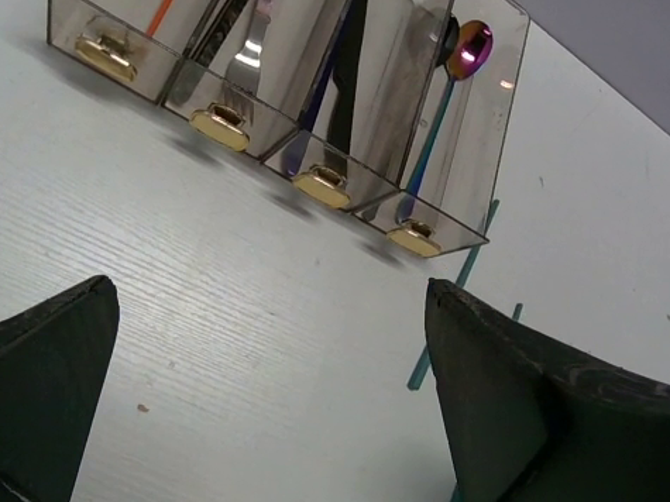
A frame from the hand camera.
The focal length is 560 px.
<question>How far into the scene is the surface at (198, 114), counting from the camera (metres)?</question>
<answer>0.33 m</answer>
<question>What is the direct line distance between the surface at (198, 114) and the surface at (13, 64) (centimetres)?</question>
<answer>12 cm</answer>
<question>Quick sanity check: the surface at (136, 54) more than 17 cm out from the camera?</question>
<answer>Yes</answer>
